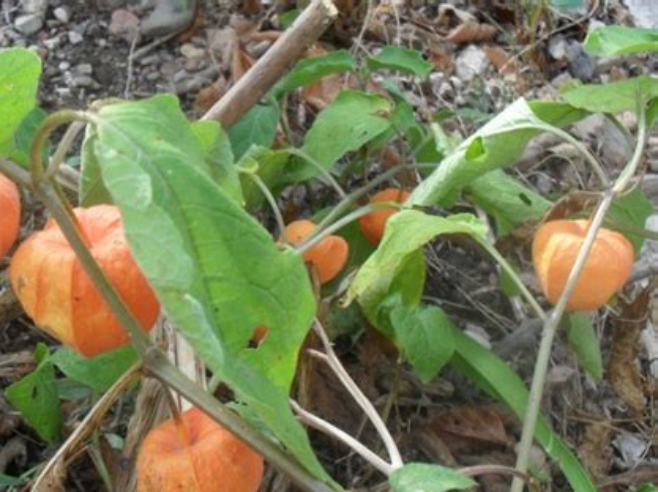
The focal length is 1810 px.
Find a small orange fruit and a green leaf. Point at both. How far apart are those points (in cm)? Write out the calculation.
Small orange fruit: at (73, 287), depth ≈ 53.9 cm
Green leaf: at (210, 262), depth ≈ 50.9 cm
Offset across the image ≈ 4.3 cm
Depth offset = 53.9 - 50.9 = 3.0 cm
Total distance = √(offset across the image² + depth offset²) = √(4.3² + 3.0²) = 5.2 cm
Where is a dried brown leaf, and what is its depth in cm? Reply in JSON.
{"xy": [628, 350], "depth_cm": 82.4}
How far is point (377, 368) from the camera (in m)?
0.853
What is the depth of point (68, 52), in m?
1.033
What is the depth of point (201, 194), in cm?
49.8
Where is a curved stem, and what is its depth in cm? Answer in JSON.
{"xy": [142, 342], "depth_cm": 55.3}
